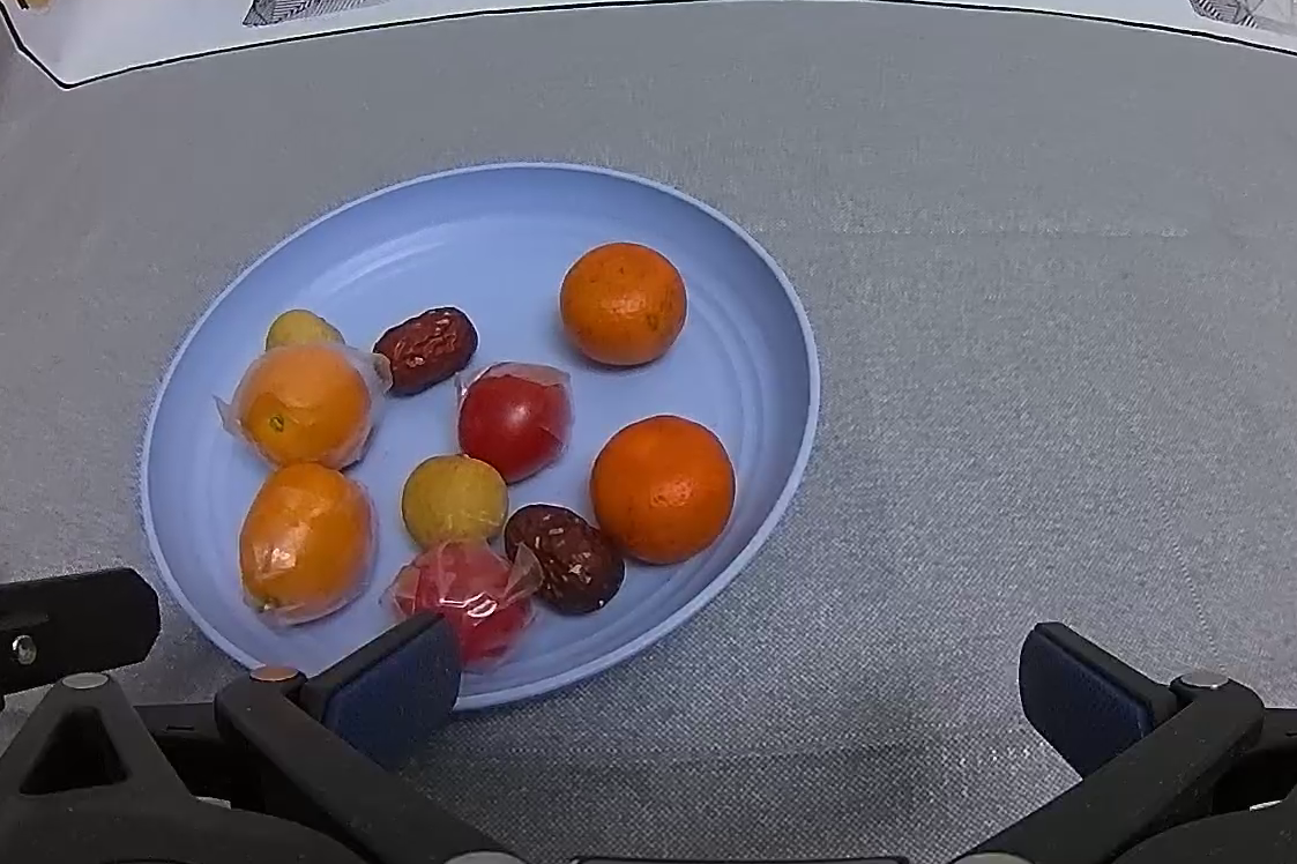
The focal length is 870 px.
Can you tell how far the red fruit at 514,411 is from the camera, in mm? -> I'd say 224 millimeters.
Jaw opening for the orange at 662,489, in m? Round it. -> 0.04 meters, roughly.
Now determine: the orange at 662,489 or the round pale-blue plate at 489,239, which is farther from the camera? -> The round pale-blue plate is the farther one.
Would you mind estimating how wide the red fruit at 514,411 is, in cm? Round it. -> 3 centimeters or so.
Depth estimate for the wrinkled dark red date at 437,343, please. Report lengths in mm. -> Close to 253 millimeters.
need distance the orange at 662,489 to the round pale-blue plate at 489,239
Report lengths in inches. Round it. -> 5 inches or so.
